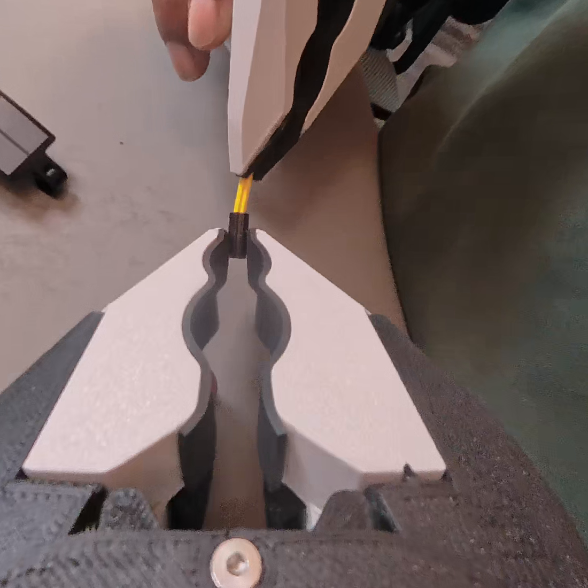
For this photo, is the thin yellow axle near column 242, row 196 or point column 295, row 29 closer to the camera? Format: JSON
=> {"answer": "point column 295, row 29"}
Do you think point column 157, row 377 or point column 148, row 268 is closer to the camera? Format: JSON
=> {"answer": "point column 157, row 377"}
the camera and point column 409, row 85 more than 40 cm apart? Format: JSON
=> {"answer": true}
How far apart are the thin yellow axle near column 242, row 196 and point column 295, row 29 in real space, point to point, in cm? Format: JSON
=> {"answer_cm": 5}
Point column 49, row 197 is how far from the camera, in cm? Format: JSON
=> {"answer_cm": 14}
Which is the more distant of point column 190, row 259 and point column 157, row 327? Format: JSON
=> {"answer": "point column 190, row 259"}
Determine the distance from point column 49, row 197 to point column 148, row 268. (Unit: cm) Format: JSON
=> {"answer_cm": 4}
